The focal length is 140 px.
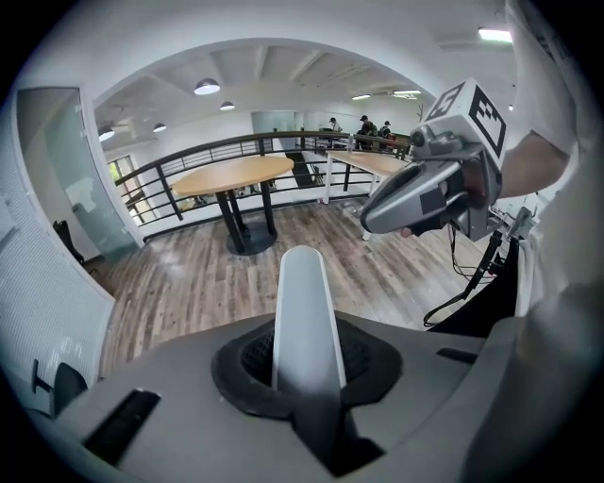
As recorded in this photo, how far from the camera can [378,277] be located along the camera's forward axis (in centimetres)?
112.2

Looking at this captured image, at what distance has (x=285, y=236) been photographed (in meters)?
1.536

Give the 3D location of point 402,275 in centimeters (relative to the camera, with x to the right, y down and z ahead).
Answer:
(90.4, 30.9, 112.1)

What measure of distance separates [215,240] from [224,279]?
2.012 ft

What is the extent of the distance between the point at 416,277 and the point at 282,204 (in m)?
1.845

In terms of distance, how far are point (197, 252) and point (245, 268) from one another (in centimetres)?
66.7

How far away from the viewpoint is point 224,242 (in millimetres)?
1452

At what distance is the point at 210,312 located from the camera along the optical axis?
882mm

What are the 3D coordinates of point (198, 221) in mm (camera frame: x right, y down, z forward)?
(-1443, -288, 1710)

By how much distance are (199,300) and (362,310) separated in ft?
4.107

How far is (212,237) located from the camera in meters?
1.526

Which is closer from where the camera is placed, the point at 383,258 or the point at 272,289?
the point at 272,289

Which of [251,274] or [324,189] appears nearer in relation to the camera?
[251,274]

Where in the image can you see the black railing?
(169, 190)

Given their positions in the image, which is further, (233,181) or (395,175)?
(233,181)

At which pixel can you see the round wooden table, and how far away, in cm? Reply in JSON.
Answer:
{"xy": [232, 174], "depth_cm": 86.4}

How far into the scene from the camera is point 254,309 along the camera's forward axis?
3.034ft

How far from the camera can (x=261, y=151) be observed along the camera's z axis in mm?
1591

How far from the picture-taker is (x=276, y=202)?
2.000 meters
